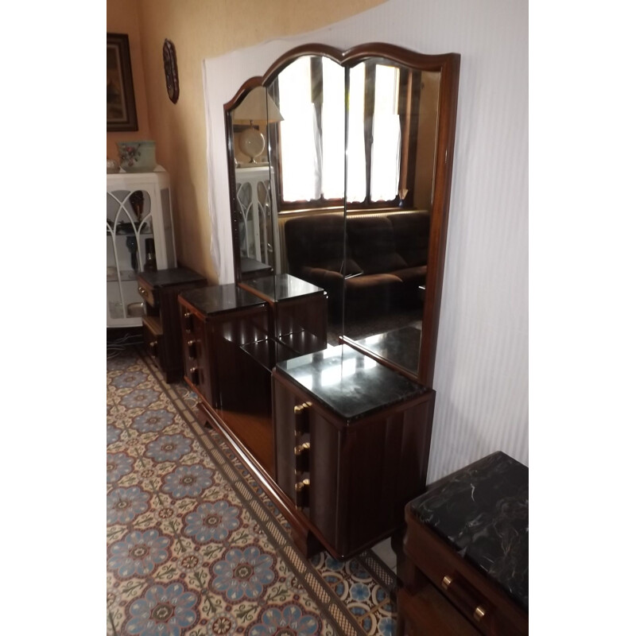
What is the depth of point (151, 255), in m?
3.021
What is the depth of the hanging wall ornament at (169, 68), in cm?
260.5
